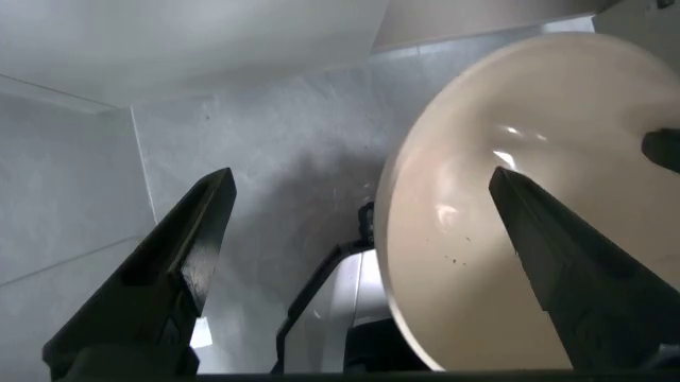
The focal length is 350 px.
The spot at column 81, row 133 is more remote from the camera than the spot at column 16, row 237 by 12 centimeters.
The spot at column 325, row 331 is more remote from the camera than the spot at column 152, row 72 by 9 centimeters.
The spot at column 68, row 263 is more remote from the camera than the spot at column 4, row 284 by 9 centimeters.
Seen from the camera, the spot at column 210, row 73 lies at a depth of 42 centimeters.
